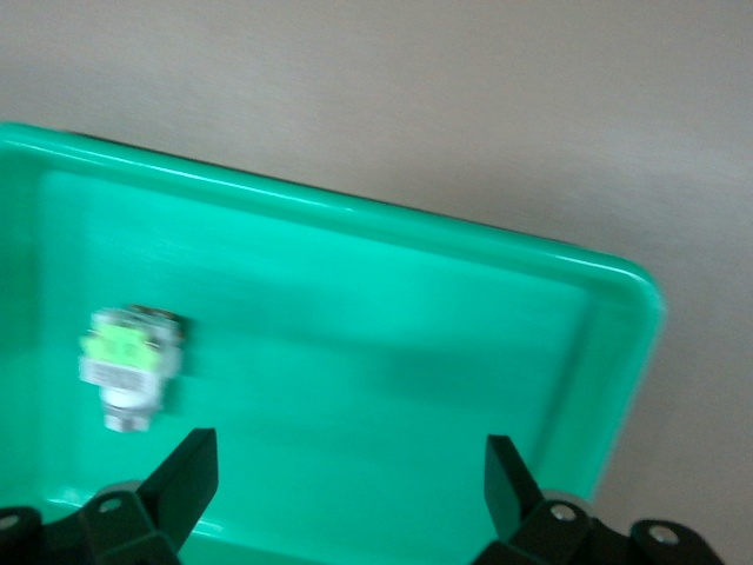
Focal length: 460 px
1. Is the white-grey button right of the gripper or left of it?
left
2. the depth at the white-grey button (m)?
0.225
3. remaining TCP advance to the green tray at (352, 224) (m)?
0.061
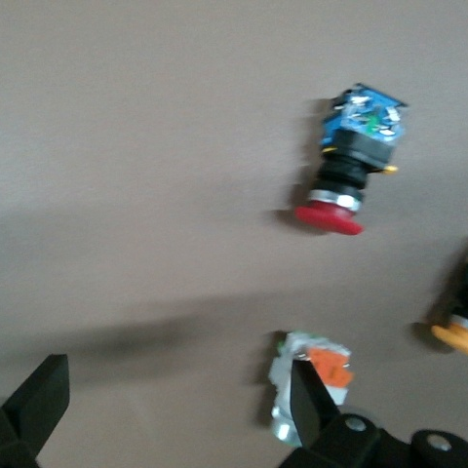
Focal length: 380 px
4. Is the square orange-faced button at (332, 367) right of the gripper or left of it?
right
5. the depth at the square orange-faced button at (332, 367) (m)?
0.217
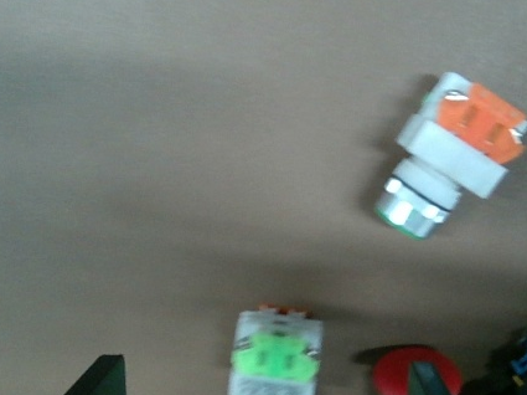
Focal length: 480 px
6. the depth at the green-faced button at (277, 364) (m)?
0.206
